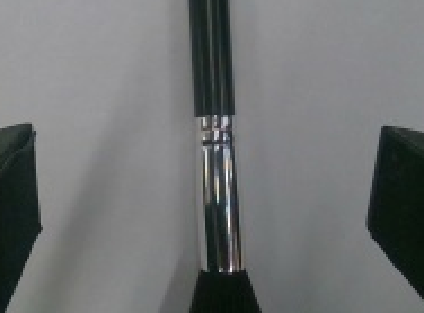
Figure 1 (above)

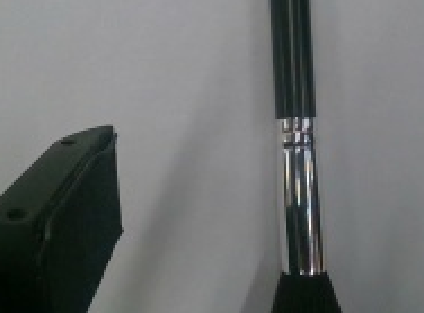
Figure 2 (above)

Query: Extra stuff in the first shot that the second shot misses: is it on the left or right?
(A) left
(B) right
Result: (B)
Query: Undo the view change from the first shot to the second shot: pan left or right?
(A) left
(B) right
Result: (B)
